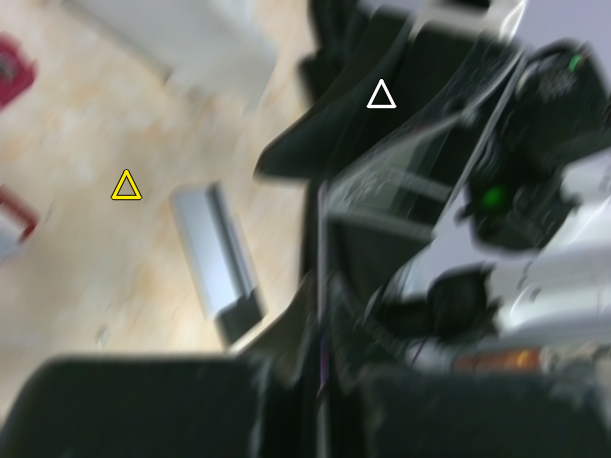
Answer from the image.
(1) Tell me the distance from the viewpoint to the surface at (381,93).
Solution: 22.6 centimeters, roughly.
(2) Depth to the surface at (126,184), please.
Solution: Somewhere near 24.2 centimeters.
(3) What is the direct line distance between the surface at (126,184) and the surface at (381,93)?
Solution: Somewhere around 15.4 centimeters.
